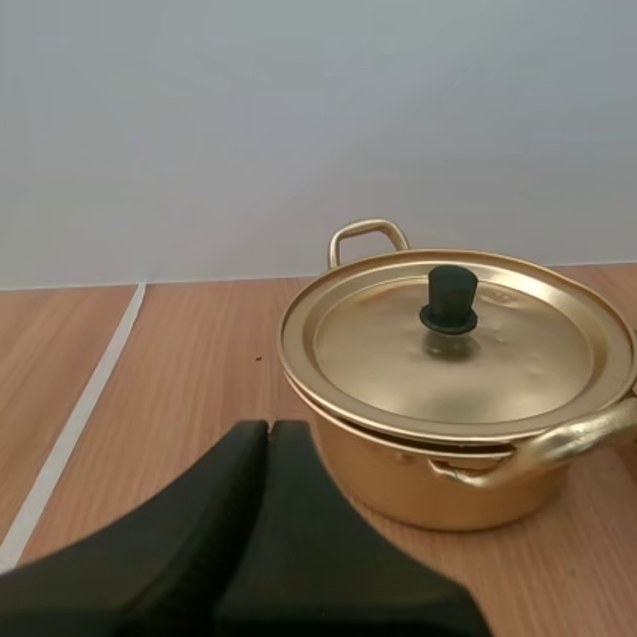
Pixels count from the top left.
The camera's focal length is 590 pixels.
Q1. I'd like to know the width of the small black knob at <450, 316>. Measure in millimetres. Roughly is fine.
A1. roughly 20 mm

Q2. How much does the small black knob at <450, 316> measure along its longest side? Measure in millimetres. Roughly is fine.
A2. roughly 32 mm

Q3. Can the hand, opened 70 mm, get around the gold pot at <456, 373>? Return a boolean.
A3. false

Q4. Work out how far the gold pot at <456, 373> is from the camera's viewpoint. Measure in millimetres. Roughly is fine.
A4. roughly 257 mm

Q5. How much is the distance from the gold pot at <456, 373> to the small black knob at <450, 316>? Measure in millimetres. Roughly is fine.
A5. roughly 32 mm

